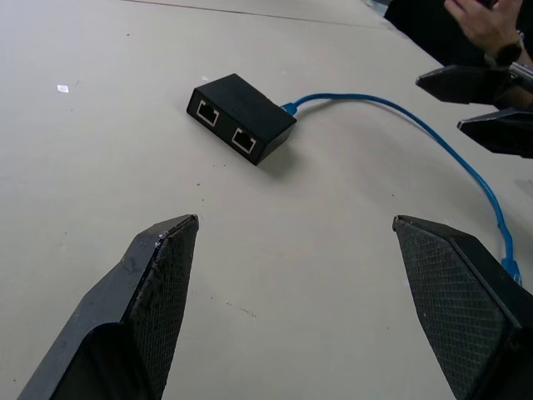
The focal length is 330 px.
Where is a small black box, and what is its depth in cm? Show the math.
Location: (228, 106)
Edge pixels: (203, 85), (279, 145)
Span in pixels = sqrt((279 - 203)^2 + (145 - 85)^2) = 97 px
Actual span: about 6.1 cm
Distance = focal length * actual span / span in pixels = 330 * 6.1 / 97 = 20.8 cm
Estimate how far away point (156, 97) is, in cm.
20.7
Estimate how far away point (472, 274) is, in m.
0.067
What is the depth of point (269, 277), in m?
0.159
